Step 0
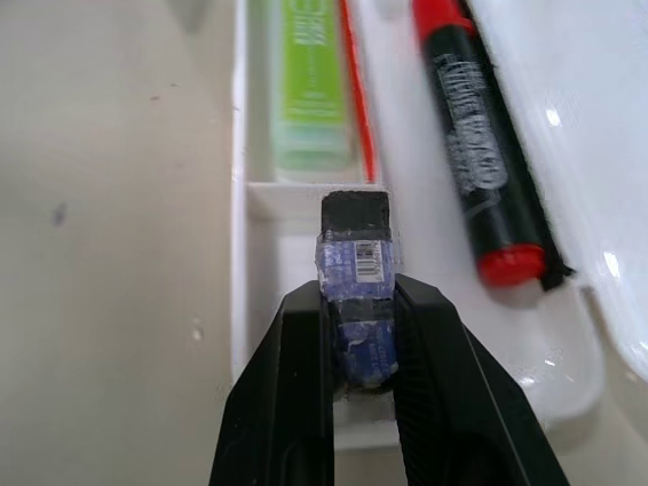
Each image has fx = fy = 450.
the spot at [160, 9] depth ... 0.184 metres.
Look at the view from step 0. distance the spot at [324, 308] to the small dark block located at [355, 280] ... 0.010 metres.
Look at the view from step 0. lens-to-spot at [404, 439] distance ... 0.077 metres.
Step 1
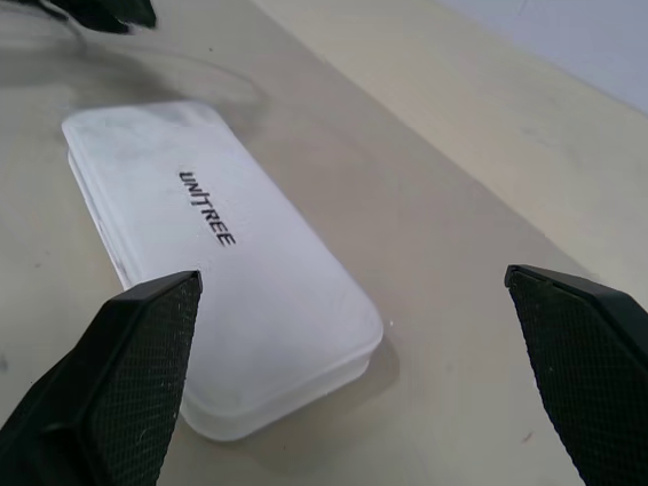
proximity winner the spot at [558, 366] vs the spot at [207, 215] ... The spot at [558, 366].
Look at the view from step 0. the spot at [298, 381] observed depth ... 0.065 metres.
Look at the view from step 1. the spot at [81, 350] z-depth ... 0.064 metres.
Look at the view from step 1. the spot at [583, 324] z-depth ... 0.074 metres.
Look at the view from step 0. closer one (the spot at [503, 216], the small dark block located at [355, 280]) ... The small dark block located at [355, 280].
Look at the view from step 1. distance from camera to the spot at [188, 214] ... 0.218 metres.
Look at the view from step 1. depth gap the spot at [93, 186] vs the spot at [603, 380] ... 0.157 metres.
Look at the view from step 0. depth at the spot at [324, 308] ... 0.083 metres.
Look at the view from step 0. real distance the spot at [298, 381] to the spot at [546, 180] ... 0.105 metres.
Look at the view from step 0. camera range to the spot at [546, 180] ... 0.133 metres.
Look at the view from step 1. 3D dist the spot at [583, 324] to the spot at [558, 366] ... 0.011 metres.
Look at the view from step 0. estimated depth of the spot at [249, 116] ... 0.151 metres.
